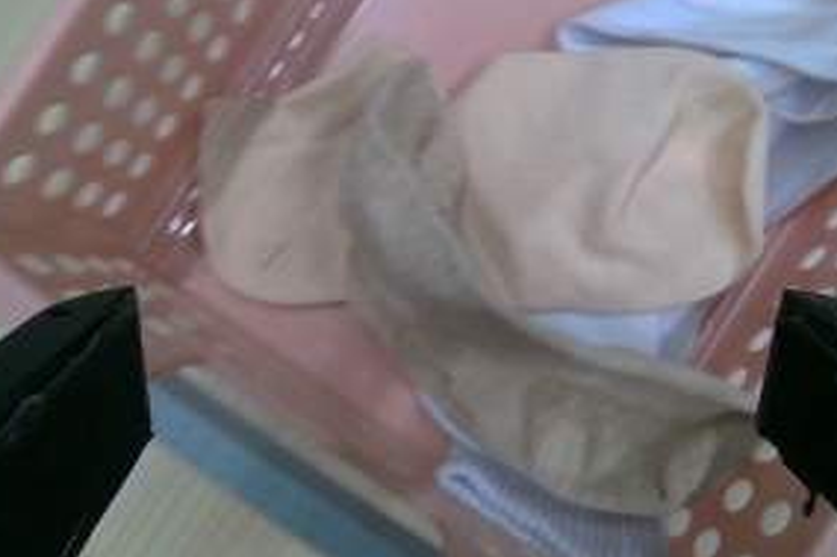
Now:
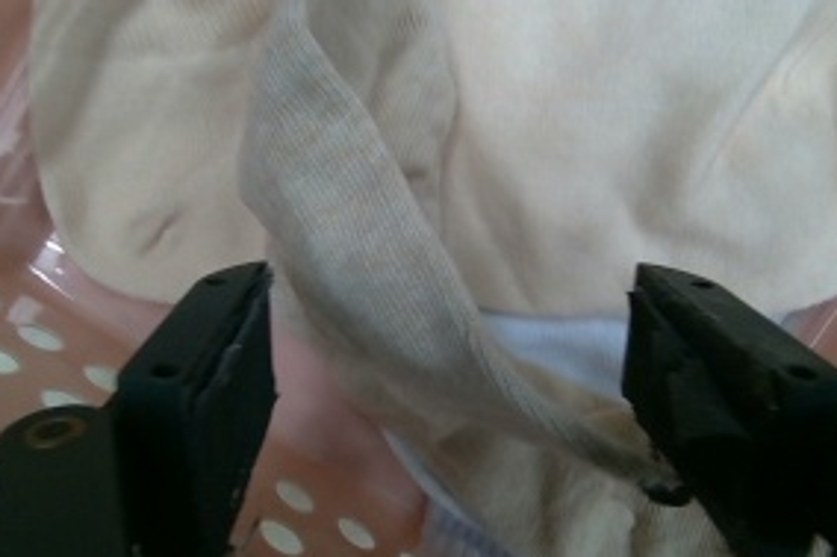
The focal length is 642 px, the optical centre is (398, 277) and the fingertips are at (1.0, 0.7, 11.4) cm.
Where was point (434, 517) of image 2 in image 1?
[454, 452]
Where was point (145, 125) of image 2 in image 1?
[266, 188]
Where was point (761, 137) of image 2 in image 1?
[656, 189]
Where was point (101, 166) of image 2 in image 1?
[238, 215]
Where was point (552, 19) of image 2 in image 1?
[522, 120]
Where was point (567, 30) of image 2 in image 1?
[531, 127]
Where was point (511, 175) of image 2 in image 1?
[499, 215]
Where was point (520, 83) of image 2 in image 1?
[503, 159]
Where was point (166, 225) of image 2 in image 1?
[278, 251]
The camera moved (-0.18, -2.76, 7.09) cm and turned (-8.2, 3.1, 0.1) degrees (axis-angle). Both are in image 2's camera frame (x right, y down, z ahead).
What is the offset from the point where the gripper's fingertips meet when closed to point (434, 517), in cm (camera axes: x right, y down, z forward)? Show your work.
In image 1: (454, 452)
Lens distortion: small
Without the rotation = (454, 452) rotated by (8.2, -3.1, -0.1) degrees = (418, 356)
Disparity in y = 356 - 517 = -161 px
Pixels from centre = 356 - 277 = 79 px
Depth = (focal length × move down - pixels from centre × move ahead) / disparity = (642 × (-2.76) - 79 × 7.09) / (-161) = (-1771.92 - 560.11) / (-161) = -2332.03 / (-161) = 14.5 cm
Right of the camera = (x - centre x) × depth / focal length = (434 - 398) × 14.5 / 642 = 0.8 cm
Down from the camera = (y - centre y) × depth / focal length = (517 - 277) × 14.5 / 642 = 5.4 cm
From the fingertips = (right, down, depth) - fingertips = (0.8, 5.4, 14.5) - (1.0, 0.7, 11.4) = (-0.2, 4.7, 3.1) cm
If I closed now, would that point be between the fingertips? no
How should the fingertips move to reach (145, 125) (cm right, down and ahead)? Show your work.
In image 1: (266, 188)
Lens distortion: small
Without the rotation = (266, 188) rotated by (8.2, -3.1, -0.1) degrees = (224, 90)
Disparity in x = 224 - 145 = 79 px
Pixels from centre = 224 - 398 = -174 px
Depth = (focal length × move right - pixels from centre × move ahead) / disparity = (642 × (-0.18) - (-174) × 7.09) / 79 = (-115.56 - (-1233.66)) / 79 = 1118.1 / 79 = 14.2 cm
Right of the camera = (x - centre x) × depth / focal length = (145 - 398) × 14.2 / 642 = -5.6 cm
Down from the camera = (y - centre y) × depth / focal length = (125 - 277) × 14.2 / 642 = -3.4 cm
From the fingertips = (right, down, depth) - fingertips = (-5.6, -3.4, 14.2) - (1.0, 0.7, 11.4) = (-6.6, -4.1, 2.8) cm
If I closed now, would that point be between the fingertips? no
